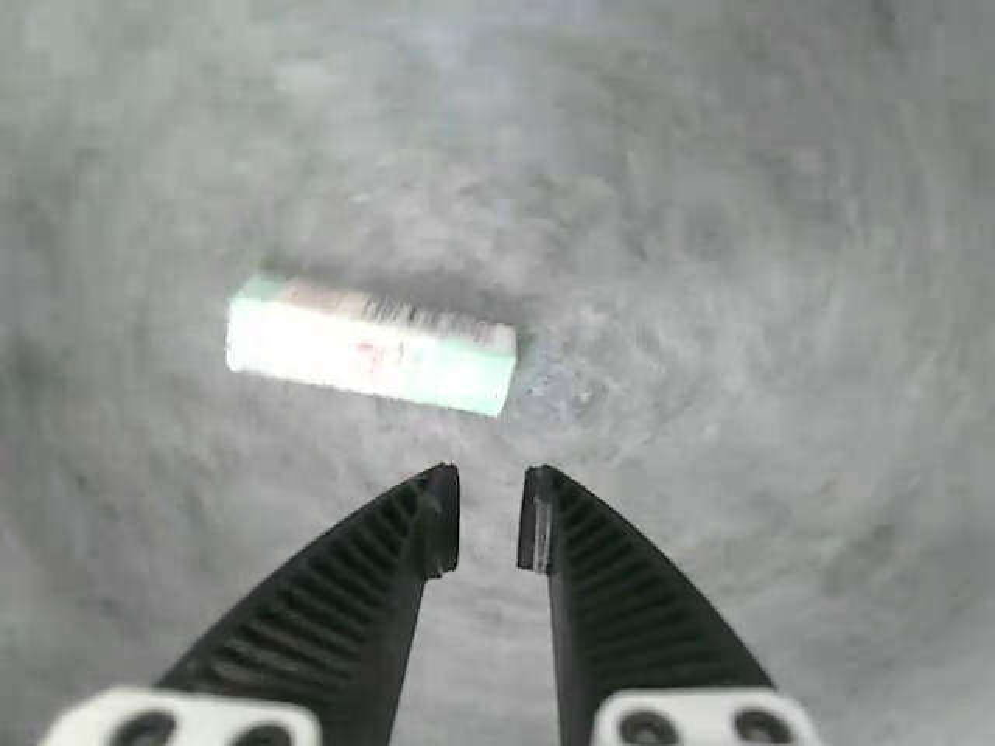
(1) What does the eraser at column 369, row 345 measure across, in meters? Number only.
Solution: 0.02
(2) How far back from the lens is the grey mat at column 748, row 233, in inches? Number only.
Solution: 6
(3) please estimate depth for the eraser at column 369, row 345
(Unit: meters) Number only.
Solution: 0.14
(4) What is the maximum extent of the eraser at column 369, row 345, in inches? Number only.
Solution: 2
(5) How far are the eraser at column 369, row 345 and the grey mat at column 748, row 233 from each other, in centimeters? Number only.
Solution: 8
